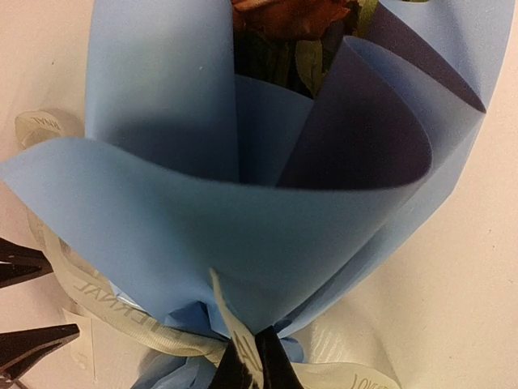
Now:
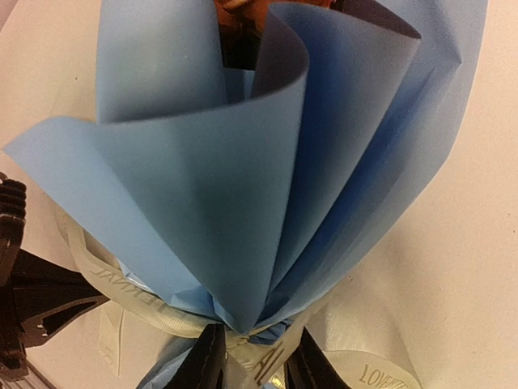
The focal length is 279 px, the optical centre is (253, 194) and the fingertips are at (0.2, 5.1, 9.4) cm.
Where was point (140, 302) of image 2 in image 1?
[131, 321]
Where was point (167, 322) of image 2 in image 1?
[161, 341]
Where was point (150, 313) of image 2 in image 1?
[141, 332]
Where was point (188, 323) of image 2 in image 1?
[185, 343]
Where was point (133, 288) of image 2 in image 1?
[122, 306]
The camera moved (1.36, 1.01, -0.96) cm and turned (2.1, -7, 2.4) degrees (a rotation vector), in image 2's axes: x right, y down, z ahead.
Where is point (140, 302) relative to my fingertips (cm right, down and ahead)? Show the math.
In image 1: (131, 321)
Lens distortion: too large to triangulate
Depth ~ 11.7 cm
Right of the camera ~ -5.3 cm
Down from the camera ~ 5.0 cm
Offset = (right, down, depth) - fingertips = (-5.3, 5.0, 11.7) - (0.2, 5.1, 9.4) = (-5.5, -0.1, 2.3) cm
Between the fingers? no
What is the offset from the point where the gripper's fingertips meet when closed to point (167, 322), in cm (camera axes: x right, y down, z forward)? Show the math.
In image 1: (161, 341)
Lens distortion: too large to triangulate
Depth ~ 11.2 cm
Right of the camera ~ -3.8 cm
Down from the camera ~ 5.7 cm
Offset = (right, down, depth) - fingertips = (-3.8, 5.7, 11.2) - (0.2, 5.1, 9.4) = (-4.0, 0.6, 1.8) cm
Between the fingers? maybe
